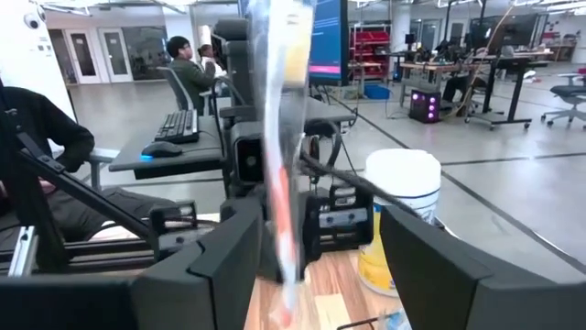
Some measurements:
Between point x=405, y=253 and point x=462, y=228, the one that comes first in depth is point x=405, y=253.
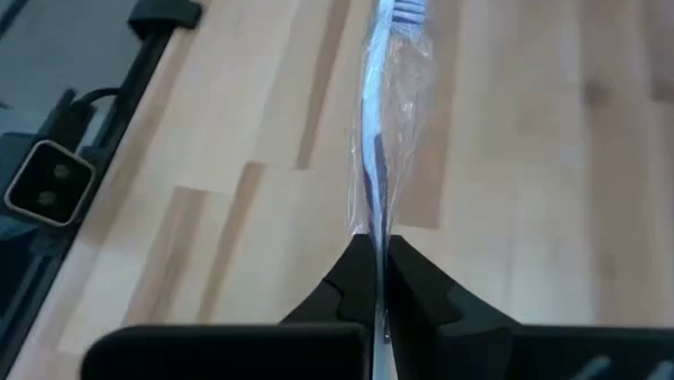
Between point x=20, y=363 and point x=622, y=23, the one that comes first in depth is point x=20, y=363.
